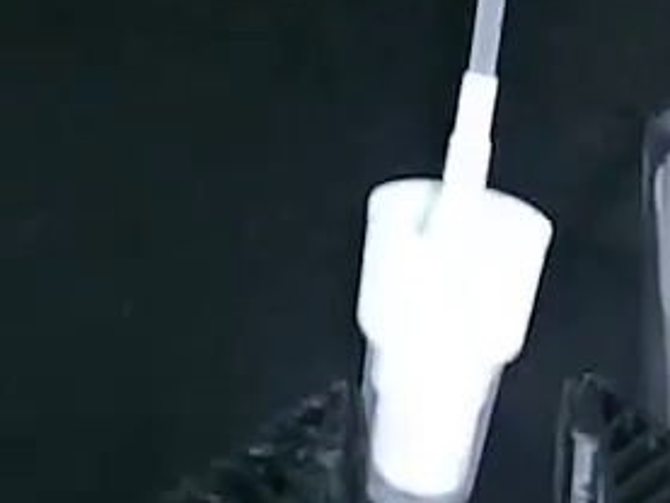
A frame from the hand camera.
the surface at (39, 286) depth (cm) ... 16.9
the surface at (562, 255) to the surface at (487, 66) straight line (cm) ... 3.1
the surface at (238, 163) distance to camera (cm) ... 15.9
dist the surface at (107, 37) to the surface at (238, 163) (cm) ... 2.4
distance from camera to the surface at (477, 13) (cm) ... 14.9
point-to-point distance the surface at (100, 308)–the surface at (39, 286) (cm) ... 0.9
